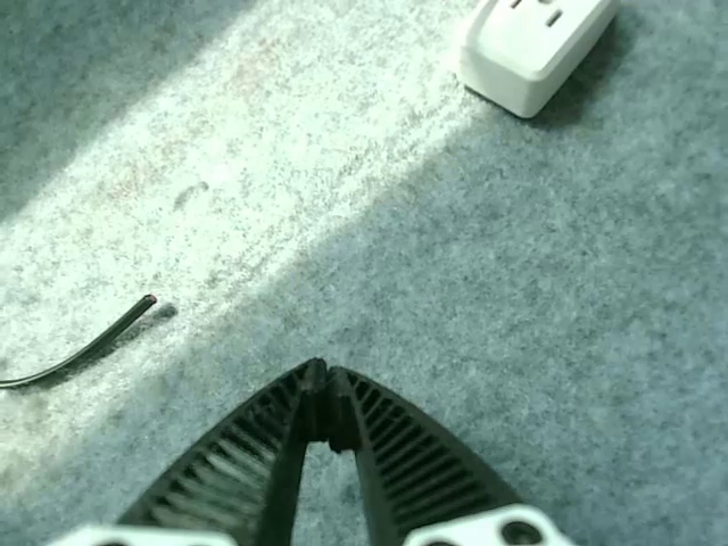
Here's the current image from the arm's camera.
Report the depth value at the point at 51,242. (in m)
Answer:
Close to 0.181 m.
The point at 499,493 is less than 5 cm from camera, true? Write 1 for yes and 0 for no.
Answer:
0
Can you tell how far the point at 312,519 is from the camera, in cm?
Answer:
14.3 cm.
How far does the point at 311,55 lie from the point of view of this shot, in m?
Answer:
Roughly 0.180 m from the viewpoint.
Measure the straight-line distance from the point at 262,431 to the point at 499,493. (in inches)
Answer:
About 1.7 in apart.
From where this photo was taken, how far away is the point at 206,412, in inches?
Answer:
6.1 in or so.
